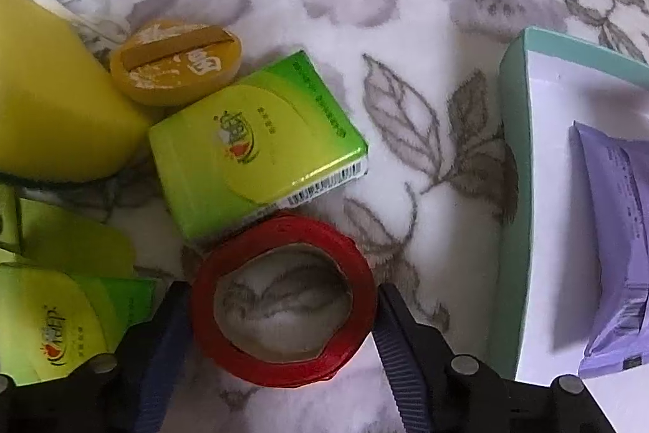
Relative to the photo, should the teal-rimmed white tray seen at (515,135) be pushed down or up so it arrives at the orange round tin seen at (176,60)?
up
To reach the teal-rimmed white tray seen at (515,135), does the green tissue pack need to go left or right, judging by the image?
right
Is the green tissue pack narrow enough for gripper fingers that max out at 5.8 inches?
Yes
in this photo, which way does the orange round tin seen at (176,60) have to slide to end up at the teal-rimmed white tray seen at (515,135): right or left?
right
